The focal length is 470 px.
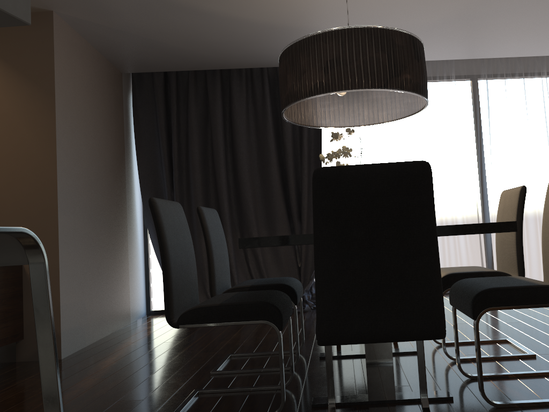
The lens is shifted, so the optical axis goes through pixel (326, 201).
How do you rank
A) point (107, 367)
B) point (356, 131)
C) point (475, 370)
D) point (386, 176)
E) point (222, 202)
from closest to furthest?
point (386, 176), point (475, 370), point (107, 367), point (222, 202), point (356, 131)

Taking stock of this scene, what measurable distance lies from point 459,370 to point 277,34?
3.05 metres

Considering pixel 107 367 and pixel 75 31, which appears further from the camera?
pixel 75 31

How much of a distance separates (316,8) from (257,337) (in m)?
2.57

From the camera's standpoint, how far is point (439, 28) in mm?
4164

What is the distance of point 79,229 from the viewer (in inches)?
144

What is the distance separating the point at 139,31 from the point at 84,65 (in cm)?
55

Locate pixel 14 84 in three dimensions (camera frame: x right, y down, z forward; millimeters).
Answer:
(-2256, -846, 3416)

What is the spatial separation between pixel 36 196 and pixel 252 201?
6.83ft

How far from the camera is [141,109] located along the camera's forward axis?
507 cm

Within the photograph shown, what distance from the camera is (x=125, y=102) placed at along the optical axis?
483cm

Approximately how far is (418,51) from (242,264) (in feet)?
10.6

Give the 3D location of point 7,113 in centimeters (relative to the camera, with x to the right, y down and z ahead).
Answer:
(-230, -63, 340)

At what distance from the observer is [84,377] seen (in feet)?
9.09

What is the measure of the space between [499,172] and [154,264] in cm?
404

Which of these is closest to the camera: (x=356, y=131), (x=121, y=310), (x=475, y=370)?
(x=475, y=370)

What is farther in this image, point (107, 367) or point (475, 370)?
point (107, 367)

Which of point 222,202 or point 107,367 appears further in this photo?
point 222,202

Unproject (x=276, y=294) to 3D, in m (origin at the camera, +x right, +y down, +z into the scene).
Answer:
(-0.24, 0.45, 2.27)

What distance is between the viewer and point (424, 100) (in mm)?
2476

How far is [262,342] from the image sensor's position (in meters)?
3.41

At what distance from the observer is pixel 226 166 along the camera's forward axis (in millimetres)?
5047

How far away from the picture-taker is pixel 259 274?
495 centimetres
